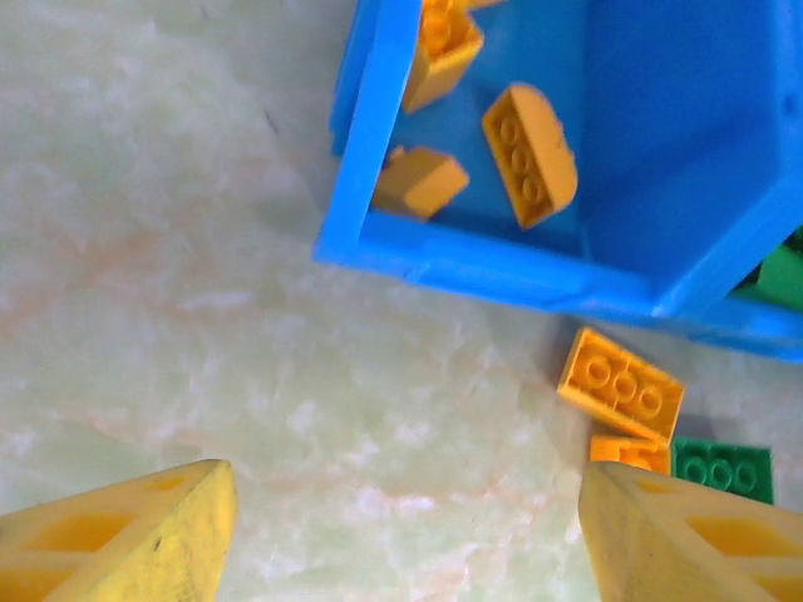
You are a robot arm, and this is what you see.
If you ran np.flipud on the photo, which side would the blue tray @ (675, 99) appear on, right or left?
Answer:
Right
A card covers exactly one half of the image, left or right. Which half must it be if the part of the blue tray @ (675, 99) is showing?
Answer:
Left
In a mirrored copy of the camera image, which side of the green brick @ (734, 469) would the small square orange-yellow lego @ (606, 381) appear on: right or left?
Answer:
Right
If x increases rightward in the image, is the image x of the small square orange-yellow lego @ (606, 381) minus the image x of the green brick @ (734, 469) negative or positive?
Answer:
Negative
